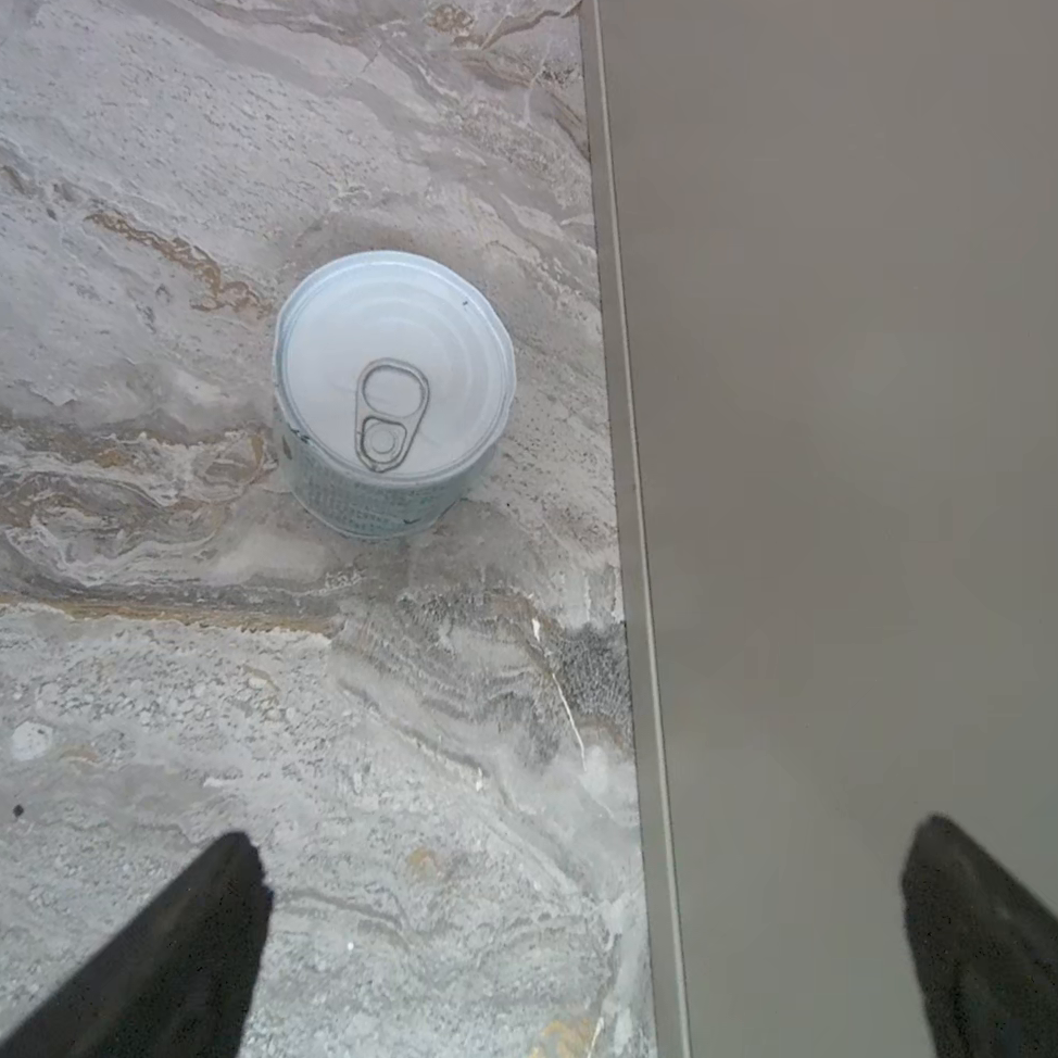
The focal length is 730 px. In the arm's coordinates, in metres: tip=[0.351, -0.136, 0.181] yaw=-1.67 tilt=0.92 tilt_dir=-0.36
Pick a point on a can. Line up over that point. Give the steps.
Can: pixel (391, 343)
Where the gripper would land: (413, 826)
Offset right in the image ≈ -0.026 m
Offset up in the image ≈ 0.130 m
Image right, in the arm's axes = (cos(yaw), sin(yaw)) = (cos(-1.67), sin(-1.67)) = (-0.099, -0.995)
Image up, in the arm's axes = (-sin(yaw), cos(yaw)) = (0.995, -0.099)
Move = offset right * image right + offset up * image up = -0.026 * (-0.099, -0.995) + 0.130 * (0.995, -0.099) = (0.132, 0.013) m
New position = tip + move = (0.351, -0.136) + (0.132, 0.013) = (0.483, -0.123) m
Distance to move = sqrt(0.132^2 + 0.013^2) = 0.133 m
Lined up to begin with (within 0.02 m)? 0.133 >= 0.02, so no
